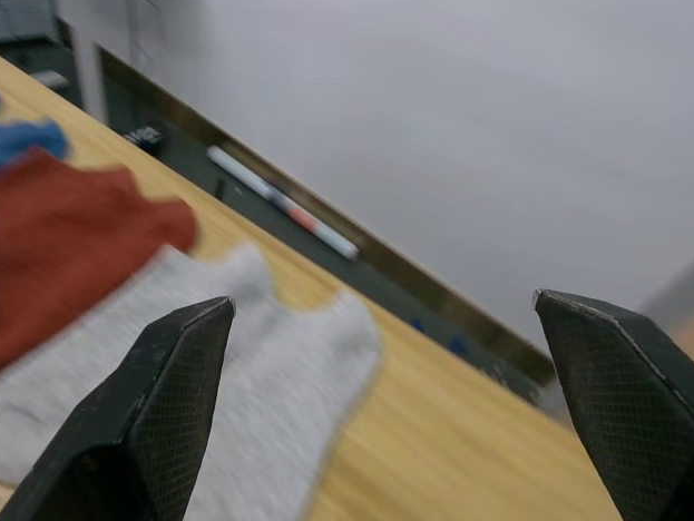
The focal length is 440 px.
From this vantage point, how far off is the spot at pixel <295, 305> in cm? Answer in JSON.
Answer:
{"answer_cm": 31}
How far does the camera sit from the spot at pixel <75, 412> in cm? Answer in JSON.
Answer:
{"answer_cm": 6}
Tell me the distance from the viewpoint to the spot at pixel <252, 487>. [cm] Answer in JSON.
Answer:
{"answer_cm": 21}
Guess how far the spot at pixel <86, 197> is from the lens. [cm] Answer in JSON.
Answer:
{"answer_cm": 34}
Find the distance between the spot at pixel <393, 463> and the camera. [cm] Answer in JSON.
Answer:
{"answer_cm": 24}
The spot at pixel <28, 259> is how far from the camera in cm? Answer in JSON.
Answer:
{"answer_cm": 29}
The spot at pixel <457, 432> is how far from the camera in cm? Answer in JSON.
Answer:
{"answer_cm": 26}
